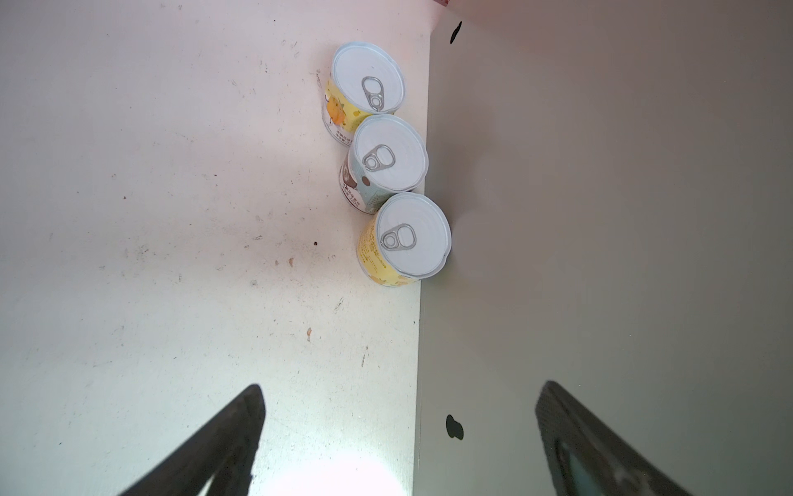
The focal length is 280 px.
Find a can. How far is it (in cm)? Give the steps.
Pixel: (364, 90)
Endpoints: (322, 111), (393, 60)
Size in the image = √((393 - 322)² + (111 - 60)²) = 87 px
Physical size ≈ 8.9 cm
Depth = focal length · physical size / size in the image = 280 · 8.9 / 87 = 28.6 cm
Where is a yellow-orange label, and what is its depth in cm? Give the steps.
Pixel: (384, 274)
Endpoints: (363, 231), (397, 285)
Size in the image = √((397 - 363)² + (285 - 231)²) = 64 px
Physical size ≈ 5.8 cm
Depth = focal length · physical size / size in the image = 280 · 5.8 / 64 = 25.4 cm
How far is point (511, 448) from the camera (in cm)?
16.5
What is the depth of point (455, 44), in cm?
32.7
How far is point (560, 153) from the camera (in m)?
0.168
